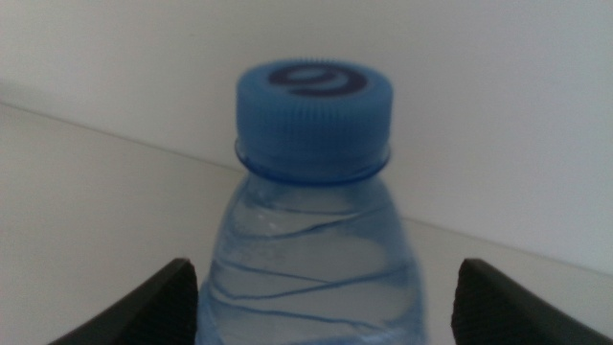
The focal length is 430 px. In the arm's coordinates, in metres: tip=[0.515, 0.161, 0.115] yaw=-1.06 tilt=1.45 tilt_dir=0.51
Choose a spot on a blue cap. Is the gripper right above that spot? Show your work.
Blue cap: pixel (314, 113)
Spot straight below the gripper: below the picture
Error right in the picture: about 0.000 m
Error up in the picture: about 0.220 m
Picture right, in the arm's axes = (cos(yaw), sin(yaw)) = (cos(-1.06), sin(-1.06)) = (0.489, -0.872)
Picture up, in the arm's axes = (-sin(yaw), cos(yaw)) = (0.872, 0.489)
Move = error right * picture right + error up * picture up = 0.000 * (0.489, -0.872) + 0.220 * (0.872, 0.489) = (0.192, 0.108) m
Target = tip + move = (0.515, 0.161) + (0.192, 0.108) = (0.707, 0.269) m
Length of the move = sqrt(0.192^2 + 0.108^2) = 0.220 m
Lined up (within 0.02 m)? 0.220 >= 0.02, so no
